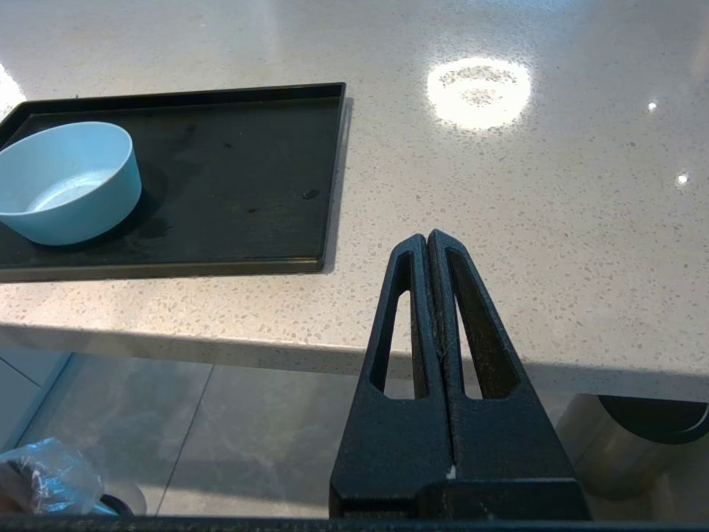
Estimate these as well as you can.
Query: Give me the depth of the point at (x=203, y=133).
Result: Maybe 18.5 inches.
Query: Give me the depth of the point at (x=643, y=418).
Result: Maybe 28.7 inches.
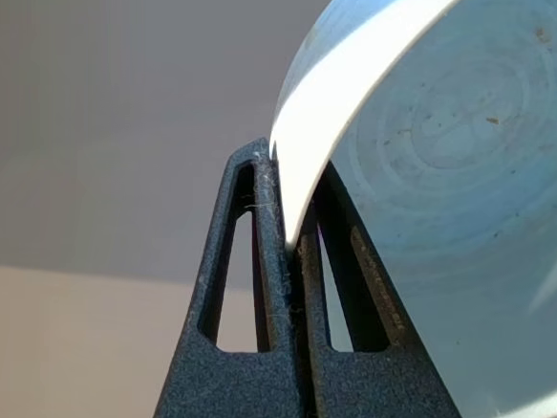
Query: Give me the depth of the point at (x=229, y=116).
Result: Maybe 11.8 inches.
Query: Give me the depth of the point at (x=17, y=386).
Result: Maybe 8.5 inches.
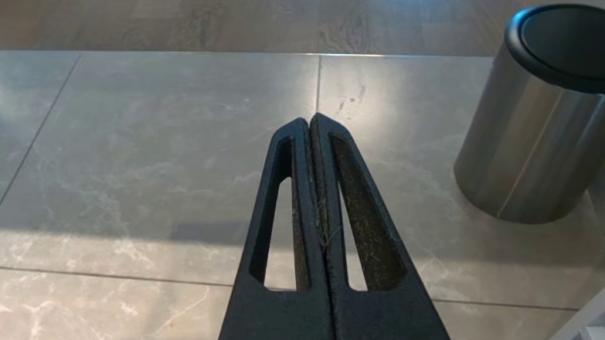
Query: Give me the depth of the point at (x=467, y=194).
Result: Maybe 35.3 inches.
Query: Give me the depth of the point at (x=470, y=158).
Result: Maybe 34.2 inches.
